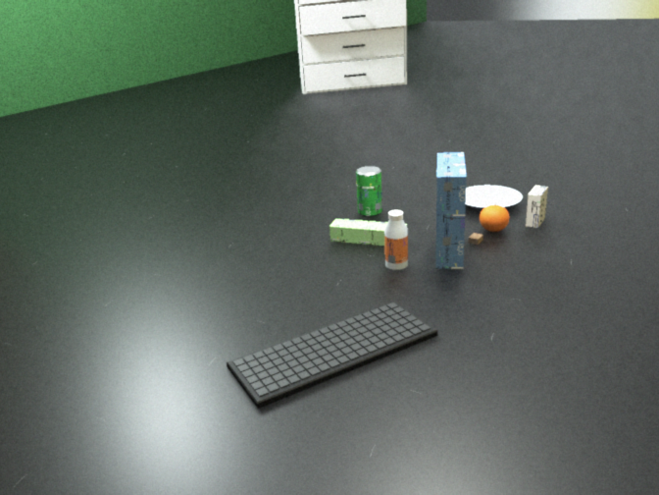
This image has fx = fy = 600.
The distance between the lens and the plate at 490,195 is 1.70 m.
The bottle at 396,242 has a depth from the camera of 1.32 m.
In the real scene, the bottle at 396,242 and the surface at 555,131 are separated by 1.23 m, point to point.
